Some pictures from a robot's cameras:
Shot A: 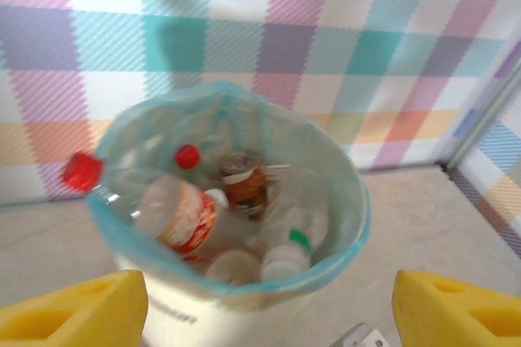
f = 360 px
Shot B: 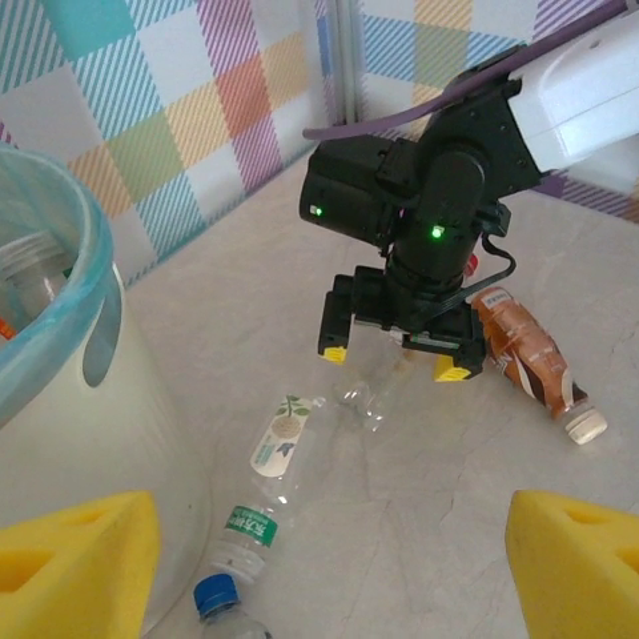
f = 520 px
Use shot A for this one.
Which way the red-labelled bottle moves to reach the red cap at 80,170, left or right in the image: left.
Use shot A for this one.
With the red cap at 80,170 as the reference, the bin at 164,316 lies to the right in the picture.
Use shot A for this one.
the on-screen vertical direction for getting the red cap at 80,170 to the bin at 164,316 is down
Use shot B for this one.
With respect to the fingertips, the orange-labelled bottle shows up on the right side of the frame.
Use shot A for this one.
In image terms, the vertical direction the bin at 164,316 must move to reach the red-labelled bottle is up.
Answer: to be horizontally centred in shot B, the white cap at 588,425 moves left.
